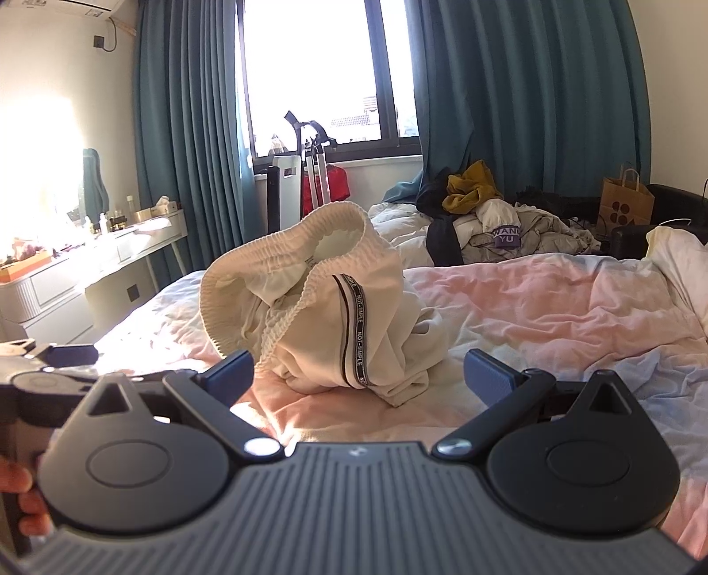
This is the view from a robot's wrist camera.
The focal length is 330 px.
Q1. please estimate depth for the paper bag near [626, 199]
Roughly is fine.
A1. 4 ft

Q2. how far away is the paper bag near [626, 199] from the spot at [541, 243]
Roughly is fine.
A2. 2 ft

Q3. Quick one: the spot at [230, 316] or the spot at [541, 243], which is farther out from the camera?
A3. the spot at [541, 243]

